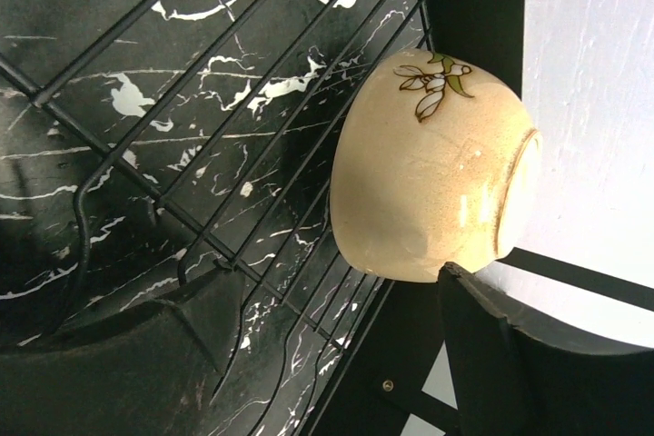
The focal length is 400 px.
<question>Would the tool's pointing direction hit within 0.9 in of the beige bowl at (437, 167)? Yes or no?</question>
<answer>No</answer>
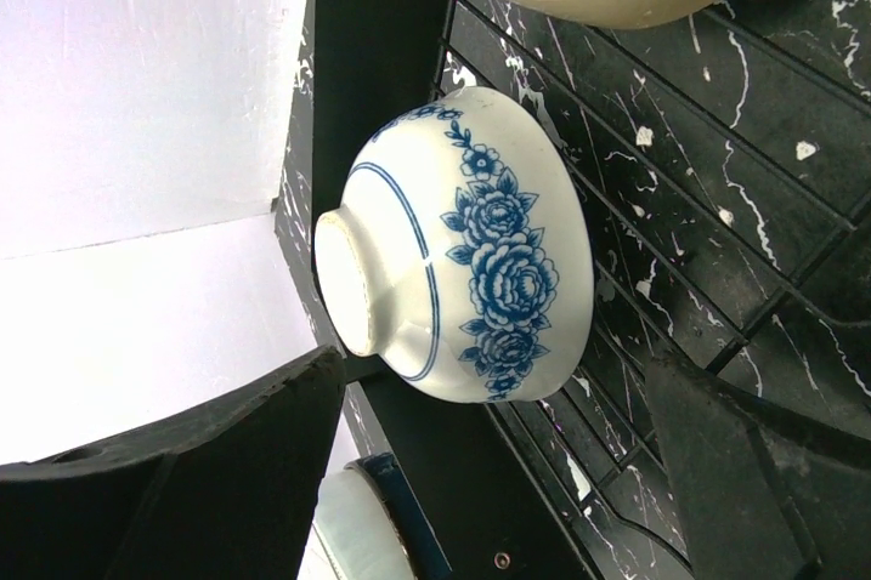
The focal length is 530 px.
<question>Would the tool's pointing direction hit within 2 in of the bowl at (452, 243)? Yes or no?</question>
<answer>Yes</answer>
